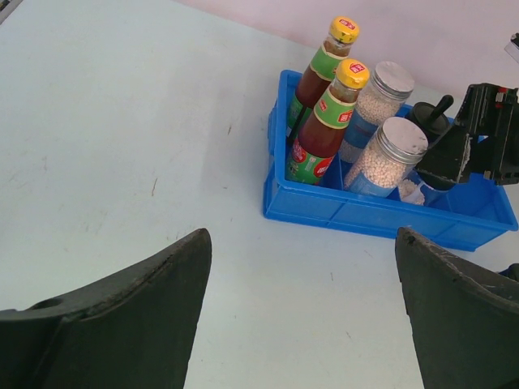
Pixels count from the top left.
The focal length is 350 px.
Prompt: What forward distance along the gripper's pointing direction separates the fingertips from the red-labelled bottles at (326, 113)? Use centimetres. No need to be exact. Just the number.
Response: 22

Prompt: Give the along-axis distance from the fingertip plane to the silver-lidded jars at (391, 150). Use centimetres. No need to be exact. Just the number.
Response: 19

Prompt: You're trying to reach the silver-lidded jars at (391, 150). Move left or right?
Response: right

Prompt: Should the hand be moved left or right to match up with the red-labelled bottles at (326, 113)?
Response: right

